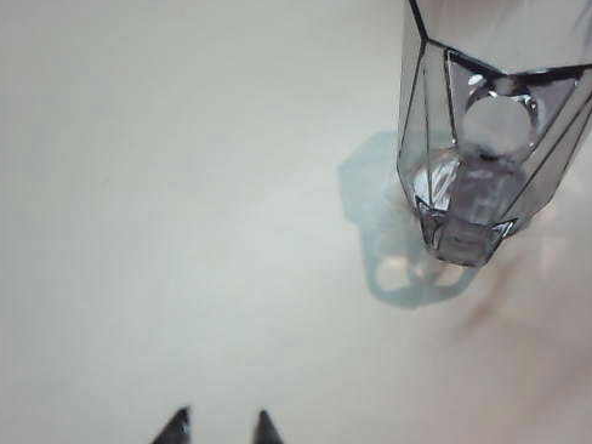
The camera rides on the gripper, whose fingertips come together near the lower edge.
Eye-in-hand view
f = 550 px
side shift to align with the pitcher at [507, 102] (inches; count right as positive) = 3.2
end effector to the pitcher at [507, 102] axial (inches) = 4.0
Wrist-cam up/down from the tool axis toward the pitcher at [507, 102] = up
